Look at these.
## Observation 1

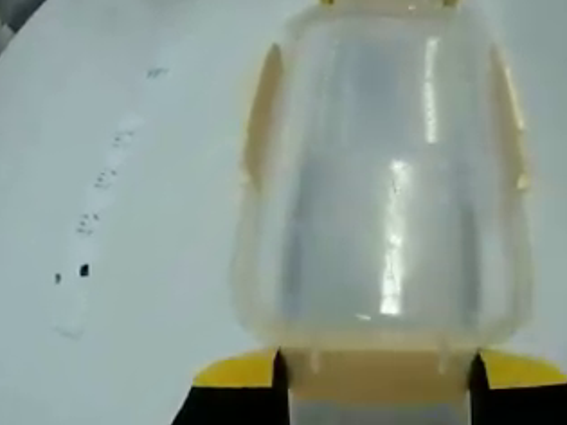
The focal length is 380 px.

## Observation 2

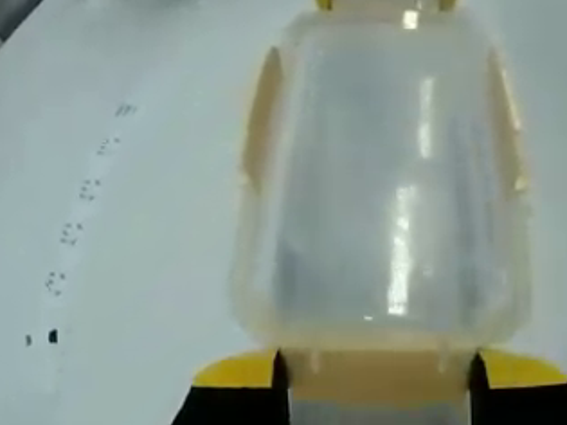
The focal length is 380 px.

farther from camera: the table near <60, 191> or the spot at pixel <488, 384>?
table near <60, 191>
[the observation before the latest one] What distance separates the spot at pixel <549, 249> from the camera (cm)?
18.5
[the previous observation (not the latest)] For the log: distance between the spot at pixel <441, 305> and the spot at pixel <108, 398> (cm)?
22.5
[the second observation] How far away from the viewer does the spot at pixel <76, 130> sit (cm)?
34.8
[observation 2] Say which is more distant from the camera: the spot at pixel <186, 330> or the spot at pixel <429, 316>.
spot at pixel <186, 330>
